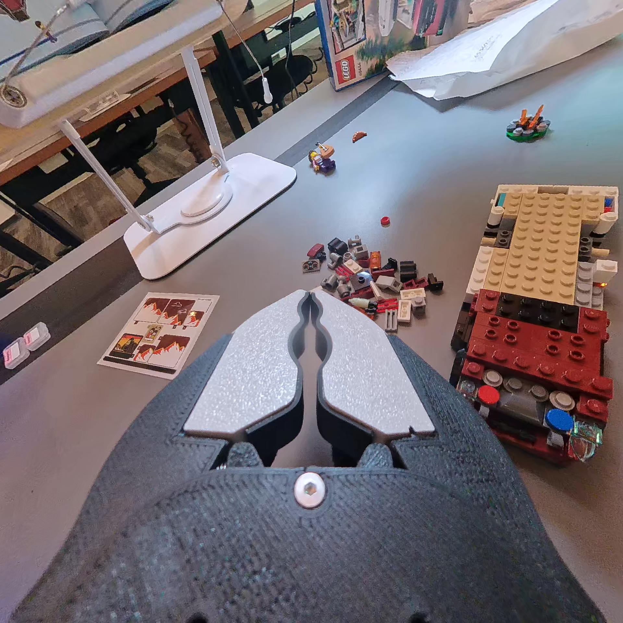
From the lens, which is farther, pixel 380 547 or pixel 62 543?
pixel 62 543

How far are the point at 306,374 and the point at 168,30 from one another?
0.963 ft

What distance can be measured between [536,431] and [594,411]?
0.85 inches

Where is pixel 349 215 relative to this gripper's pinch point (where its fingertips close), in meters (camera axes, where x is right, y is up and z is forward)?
(0.038, 0.085, 0.114)

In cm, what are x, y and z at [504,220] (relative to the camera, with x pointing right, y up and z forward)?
(13.5, 6.4, 18.3)

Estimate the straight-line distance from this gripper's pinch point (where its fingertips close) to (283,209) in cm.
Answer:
19.1

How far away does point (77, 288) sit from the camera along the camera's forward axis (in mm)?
331

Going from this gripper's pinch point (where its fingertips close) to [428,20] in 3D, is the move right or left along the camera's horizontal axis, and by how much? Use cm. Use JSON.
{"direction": "right", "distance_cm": 18.1}

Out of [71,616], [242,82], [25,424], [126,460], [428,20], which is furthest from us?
[242,82]

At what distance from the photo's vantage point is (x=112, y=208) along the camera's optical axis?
8.247 feet

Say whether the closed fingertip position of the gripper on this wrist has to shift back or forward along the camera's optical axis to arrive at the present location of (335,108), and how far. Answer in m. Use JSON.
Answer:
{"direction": "forward", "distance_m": 0.277}

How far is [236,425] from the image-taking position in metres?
0.065

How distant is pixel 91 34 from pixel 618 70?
474 millimetres

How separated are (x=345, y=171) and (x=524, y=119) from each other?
17.3cm

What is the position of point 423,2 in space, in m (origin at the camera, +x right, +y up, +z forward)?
(0.167, 0.461, 0.390)

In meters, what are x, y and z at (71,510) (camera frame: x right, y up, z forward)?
(-0.156, -0.129, 0.170)

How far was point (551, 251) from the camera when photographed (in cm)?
15.4

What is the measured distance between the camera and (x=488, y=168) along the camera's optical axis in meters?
0.239

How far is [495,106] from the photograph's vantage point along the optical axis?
0.959 feet

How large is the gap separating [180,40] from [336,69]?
12.28 inches

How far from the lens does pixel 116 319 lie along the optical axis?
0.272m

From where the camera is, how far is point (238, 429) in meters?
0.064

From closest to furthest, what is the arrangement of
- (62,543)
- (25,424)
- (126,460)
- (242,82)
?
(126,460), (62,543), (25,424), (242,82)

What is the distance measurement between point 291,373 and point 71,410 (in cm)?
24.8

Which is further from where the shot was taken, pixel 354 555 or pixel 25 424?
pixel 25 424

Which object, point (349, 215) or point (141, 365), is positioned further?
point (349, 215)

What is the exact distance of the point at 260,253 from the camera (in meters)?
0.266
